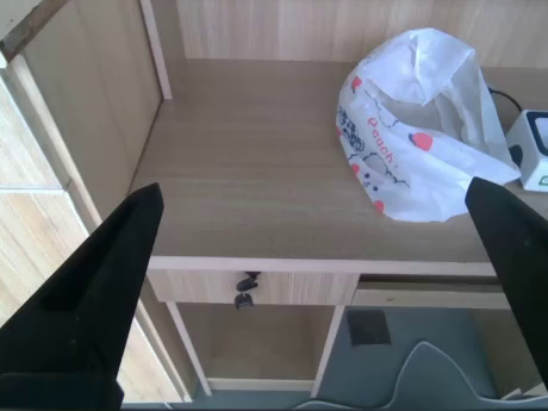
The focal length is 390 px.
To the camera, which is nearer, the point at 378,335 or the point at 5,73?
the point at 5,73

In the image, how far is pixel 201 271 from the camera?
1.703ft

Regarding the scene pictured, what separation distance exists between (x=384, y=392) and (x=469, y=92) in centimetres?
81.7

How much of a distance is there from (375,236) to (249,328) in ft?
2.029

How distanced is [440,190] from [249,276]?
0.264 metres

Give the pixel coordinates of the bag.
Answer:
(418, 120)

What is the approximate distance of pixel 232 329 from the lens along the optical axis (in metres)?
1.020

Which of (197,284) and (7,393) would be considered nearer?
(7,393)

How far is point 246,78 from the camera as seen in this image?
0.735 metres

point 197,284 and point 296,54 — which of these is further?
point 296,54

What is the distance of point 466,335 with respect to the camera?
117.2 centimetres

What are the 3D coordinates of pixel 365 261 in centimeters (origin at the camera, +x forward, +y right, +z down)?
(48.5, 11.1, 7.0)

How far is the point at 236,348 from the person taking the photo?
39.14 inches

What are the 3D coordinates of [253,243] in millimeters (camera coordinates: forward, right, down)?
(499, -27, 50)

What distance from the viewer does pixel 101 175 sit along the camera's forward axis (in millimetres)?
468

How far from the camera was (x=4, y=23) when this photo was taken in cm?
31.7

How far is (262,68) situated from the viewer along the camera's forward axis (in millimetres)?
756

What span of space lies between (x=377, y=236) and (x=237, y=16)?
18.84 inches
